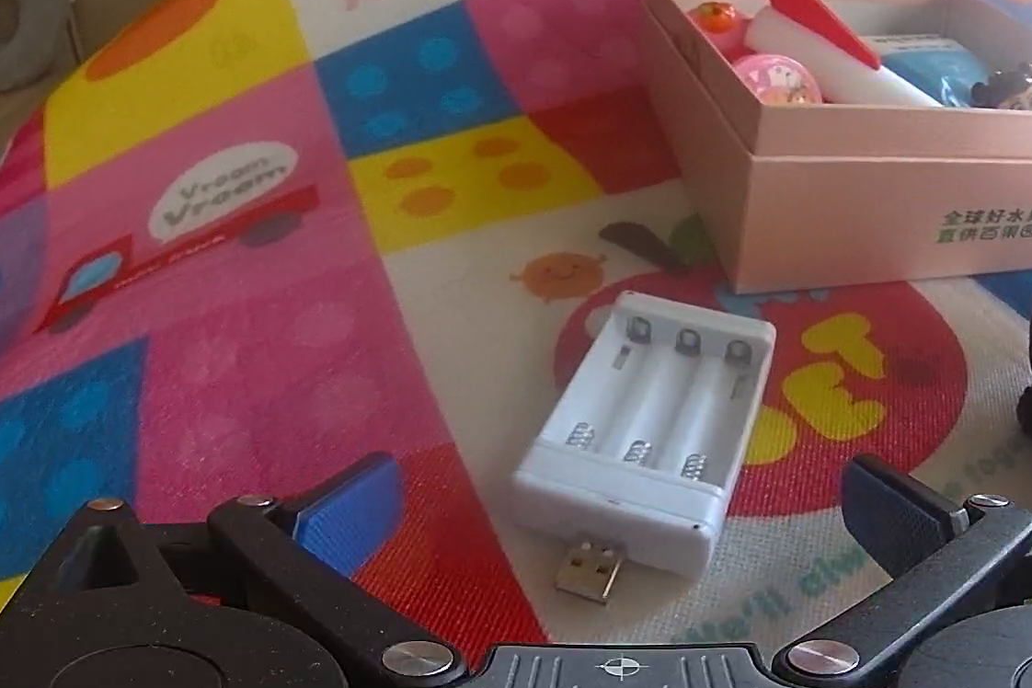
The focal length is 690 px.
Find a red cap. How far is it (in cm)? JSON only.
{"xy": [815, 17], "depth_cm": 28.6}
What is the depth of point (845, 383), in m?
0.20
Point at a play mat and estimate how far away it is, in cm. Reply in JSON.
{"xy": [231, 283], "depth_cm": 24.2}
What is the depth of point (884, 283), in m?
0.24
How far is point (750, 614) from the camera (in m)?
0.14
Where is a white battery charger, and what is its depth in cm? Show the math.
Location: (649, 425)
Edge pixels: (546, 420), (737, 480)
Size in pixels = sqrt((737 - 546)^2 + (480 - 420)^2) = 200 px
Real size: about 4.9 cm
Distance = focal length * real size / size in pixels = 690 * 4.9 / 200 = 16.9 cm
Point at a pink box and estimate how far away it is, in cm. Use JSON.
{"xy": [938, 199], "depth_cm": 21.6}
